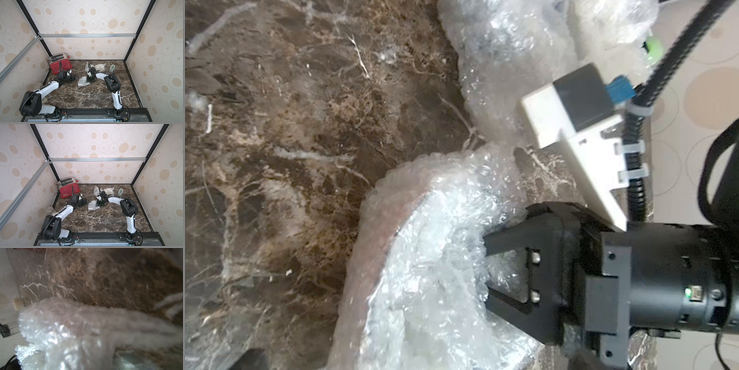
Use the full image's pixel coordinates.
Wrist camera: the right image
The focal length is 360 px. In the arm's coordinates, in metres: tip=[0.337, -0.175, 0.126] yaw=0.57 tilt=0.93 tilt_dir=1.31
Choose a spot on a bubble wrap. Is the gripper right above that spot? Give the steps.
Bubble wrap: pixel (425, 288)
Where the gripper would land: (252, 295)
Offset right in the image: about 0.056 m
Offset up in the image: about 0.003 m
Image right, in the arm's axes = (cos(yaw), sin(yaw)) = (cos(0.57), sin(0.57)) = (0.842, 0.540)
Image up, in the arm's axes = (-sin(yaw), cos(yaw)) = (-0.540, 0.842)
Move = offset right * image right + offset up * image up = 0.056 * (0.842, 0.540) + 0.003 * (-0.540, 0.842) = (0.046, 0.033) m
Goal = tip + move = (0.337, -0.175) + (0.046, 0.033) = (0.383, -0.142) m
Distance to move = sqrt(0.046^2 + 0.033^2) = 0.057 m
Lined up (within 0.02 m)? 0.057 >= 0.02, so no
